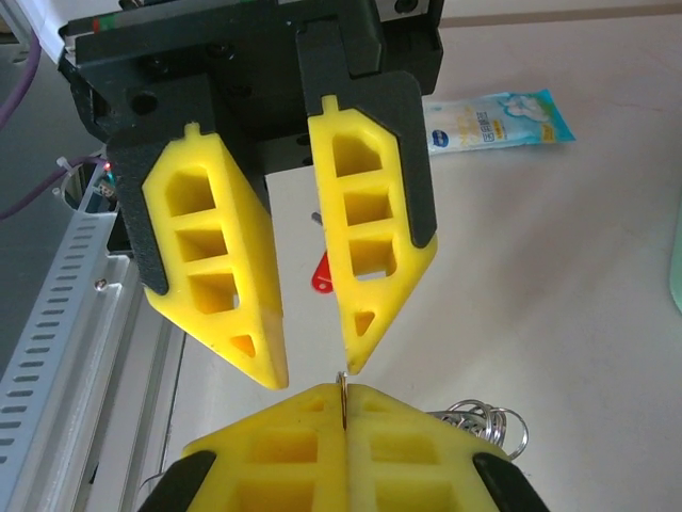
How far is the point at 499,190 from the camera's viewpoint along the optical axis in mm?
393

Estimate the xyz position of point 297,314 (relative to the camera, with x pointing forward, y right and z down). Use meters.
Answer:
(0.326, -0.032, 0.045)

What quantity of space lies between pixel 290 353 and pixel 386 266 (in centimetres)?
21.5

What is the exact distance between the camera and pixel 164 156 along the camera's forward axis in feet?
0.31

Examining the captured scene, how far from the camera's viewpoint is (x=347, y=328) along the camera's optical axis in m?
0.10

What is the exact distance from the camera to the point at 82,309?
1.102ft

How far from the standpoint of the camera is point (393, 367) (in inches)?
11.72

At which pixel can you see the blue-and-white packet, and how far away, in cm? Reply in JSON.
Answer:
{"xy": [496, 118], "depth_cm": 42.7}

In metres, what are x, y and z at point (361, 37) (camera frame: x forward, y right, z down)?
(0.096, 0.005, -0.050)

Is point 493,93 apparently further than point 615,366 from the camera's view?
Yes

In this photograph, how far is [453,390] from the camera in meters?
0.29

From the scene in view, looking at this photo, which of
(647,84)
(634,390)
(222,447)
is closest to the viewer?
(222,447)

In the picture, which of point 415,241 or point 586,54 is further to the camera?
point 586,54

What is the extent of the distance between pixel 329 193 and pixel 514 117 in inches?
15.61

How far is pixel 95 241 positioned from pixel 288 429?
1.228 feet

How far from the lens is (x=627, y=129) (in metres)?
0.44

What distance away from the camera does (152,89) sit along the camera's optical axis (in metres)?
0.10

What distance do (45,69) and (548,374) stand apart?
680mm
